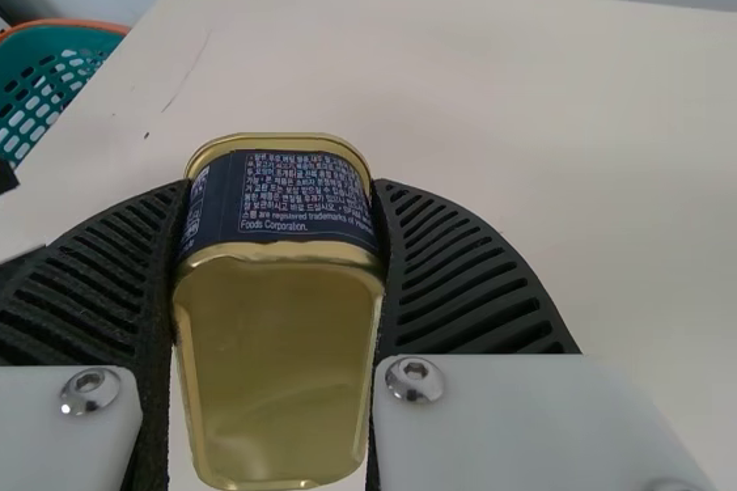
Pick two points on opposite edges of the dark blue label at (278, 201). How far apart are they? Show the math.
Physical span: about 3.8 cm
Edges: (189, 204), (367, 199)
Span in the image = sqrt((367 - 189)^2 + (204 - 199)^2) = 178 px
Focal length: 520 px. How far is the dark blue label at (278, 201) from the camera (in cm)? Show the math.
Distance = focal length * physical span / span in the image = 520 * 3.8 / 178 = 11.1 cm
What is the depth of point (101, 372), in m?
0.064
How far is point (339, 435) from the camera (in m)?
0.116
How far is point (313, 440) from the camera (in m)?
0.116
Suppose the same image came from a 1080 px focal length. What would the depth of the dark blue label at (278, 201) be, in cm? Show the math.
Distance = focal length * physical span / span in the image = 1080 * 3.8 / 178 = 23.1 cm
